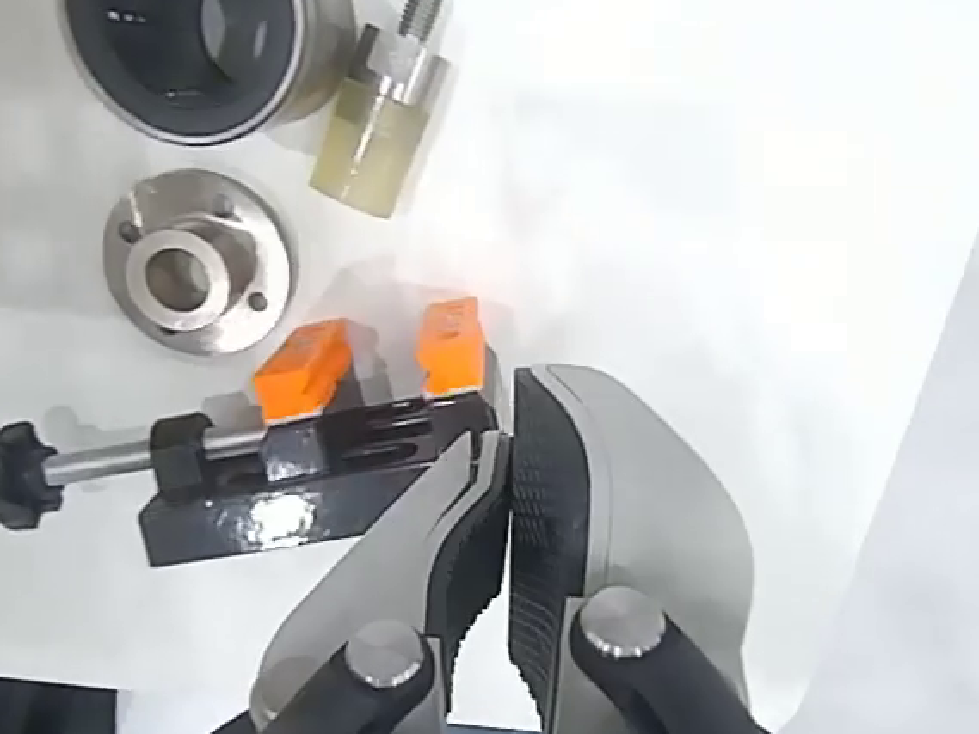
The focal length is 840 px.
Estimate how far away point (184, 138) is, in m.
0.179
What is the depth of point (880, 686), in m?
1.042
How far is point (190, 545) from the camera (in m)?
0.249
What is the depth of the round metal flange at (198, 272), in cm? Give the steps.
Real size ≈ 5.8 cm
Edges: (198, 171), (198, 356)
Size in the image = 356 − 171 = 185 px
Distance = focal length × real size / size in the image = 840 × 5.8 / 185 = 26.3 cm
